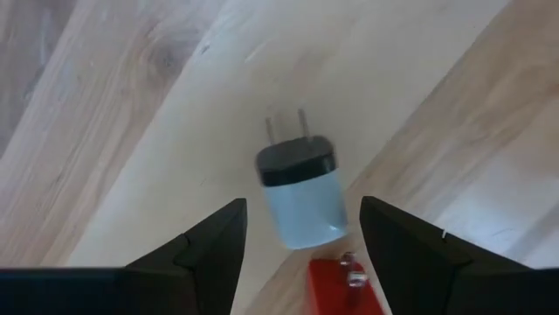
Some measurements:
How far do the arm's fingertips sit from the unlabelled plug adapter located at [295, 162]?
2.3 cm
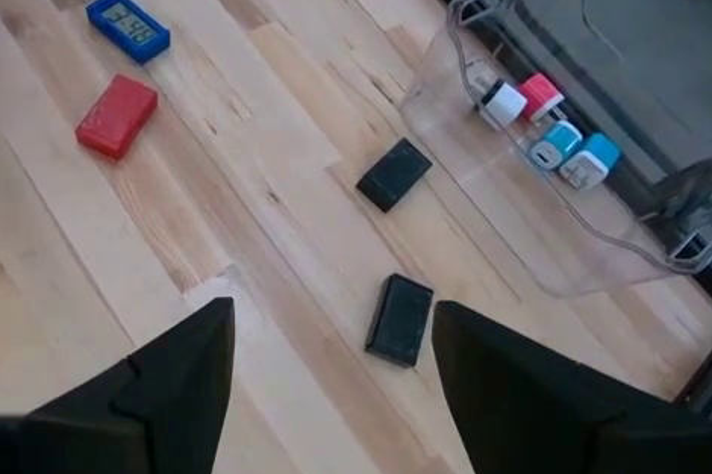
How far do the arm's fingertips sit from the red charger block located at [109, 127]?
30.8 cm
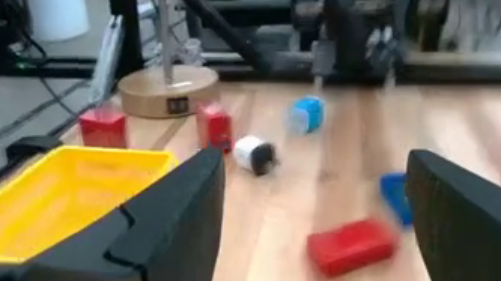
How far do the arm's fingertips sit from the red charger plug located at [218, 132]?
43.6 cm
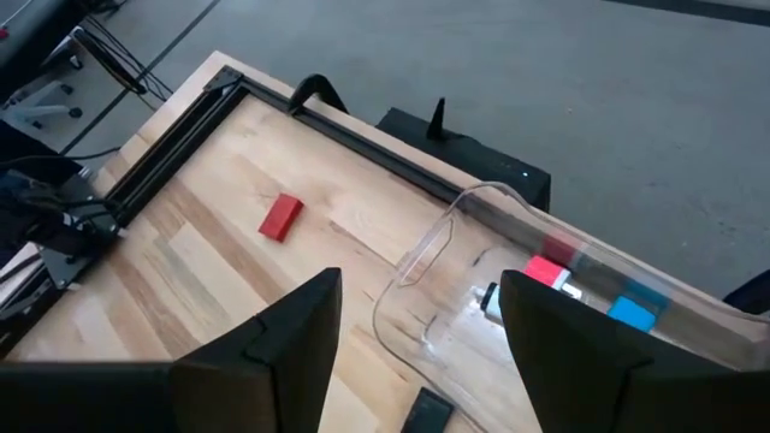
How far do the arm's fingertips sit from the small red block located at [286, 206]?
44.6 cm
